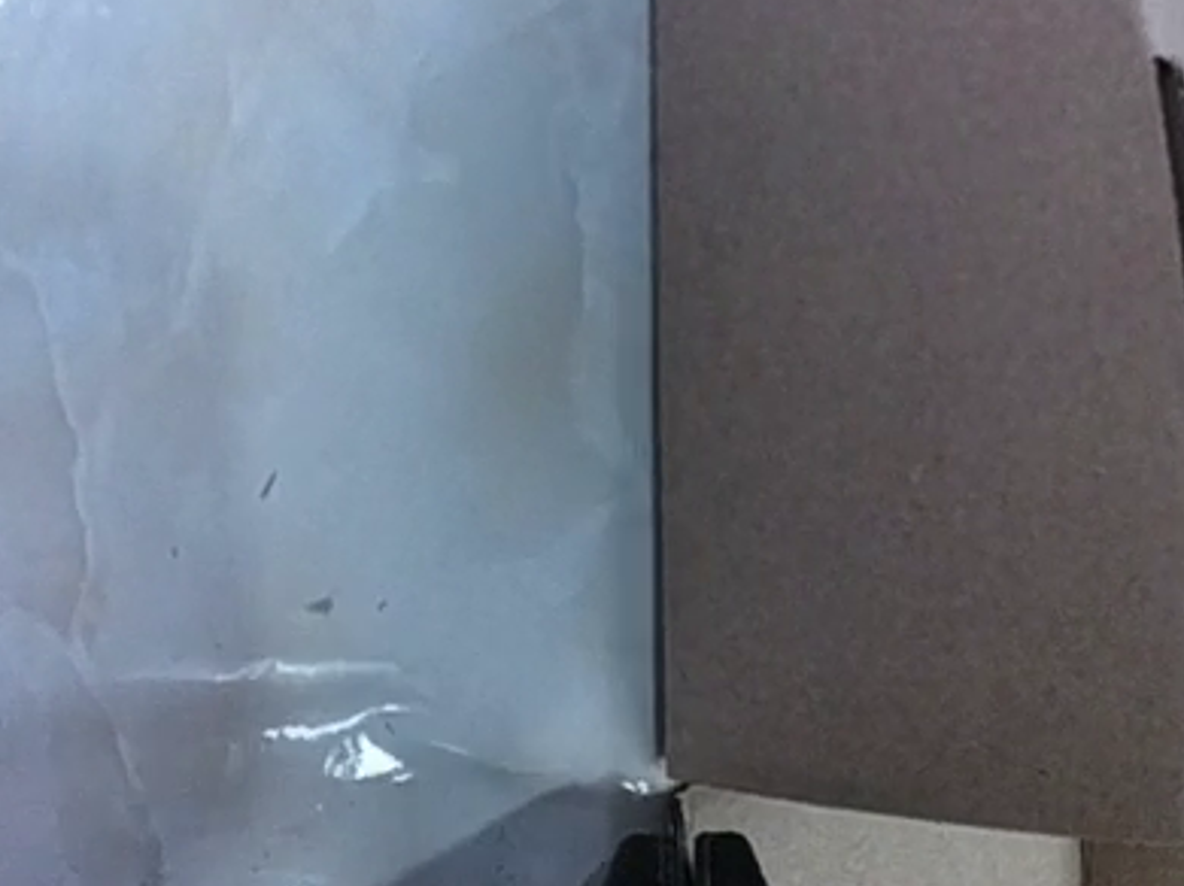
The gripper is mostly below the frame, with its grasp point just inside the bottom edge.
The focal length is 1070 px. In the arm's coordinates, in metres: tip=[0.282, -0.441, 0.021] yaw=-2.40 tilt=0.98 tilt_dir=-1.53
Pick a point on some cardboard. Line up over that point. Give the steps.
Cardboard: pixel (1015, 423)
Going straight down, the gripper lands at: (581, 847)
Offset right in the picture ≈ 0.015 m
Offset up in the picture ≈ 0.042 m
Picture right, in the arm's axes = (cos(yaw), sin(yaw)) = (cos(-2.40), sin(-2.40)) = (-0.737, -0.675)
Picture up, in the arm's axes = (-sin(yaw), cos(yaw)) = (0.675, -0.737)
Move = offset right × picture right + offset up × picture up = 0.015 × (-0.737, -0.675) + 0.042 × (0.675, -0.737) = (0.017, -0.041) m
New position = tip + move = (0.282, -0.441) + (0.017, -0.041) = (0.299, -0.482) m
Length of the move = √(0.017² + (-0.041)²) = 0.044 m
Lined up already (within 0.02 m)? 0.044 ≥ 0.02, so no
